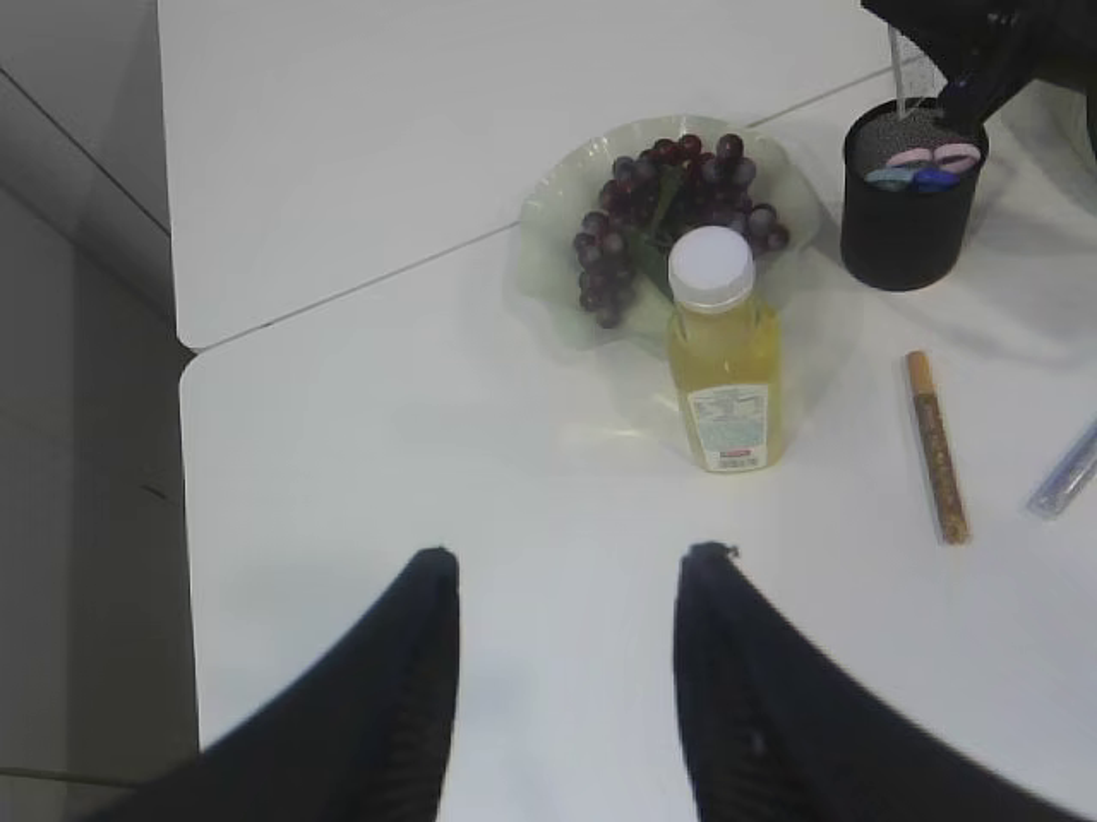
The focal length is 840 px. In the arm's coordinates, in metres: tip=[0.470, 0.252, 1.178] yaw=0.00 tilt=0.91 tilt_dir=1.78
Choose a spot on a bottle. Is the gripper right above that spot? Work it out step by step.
Bottle: pixel (724, 350)
Spot straight below the gripper: (740, 799)
Error right in the picture ≈ 0.021 m
Error up in the picture ≈ 0.200 m
Picture right, in the arm's axes = (cos(yaw), sin(yaw)) = (cos(0.00), sin(0.00)) = (1.000, 0.000)
Picture up, in the arm's axes = (-sin(yaw), cos(yaw)) = (0.000, 1.000)
Move = error right * picture right + error up * picture up = 0.021 * (1.000, 0.000) + 0.200 * (0.000, 1.000) = (0.021, 0.200) m
Goal = tip + move = (0.470, 0.252) + (0.021, 0.200) = (0.491, 0.452) m
Distance to move = sqrt(0.021^2 + 0.200^2) = 0.201 m
Lined up (within 0.02 m)? 0.201 >= 0.02, so no
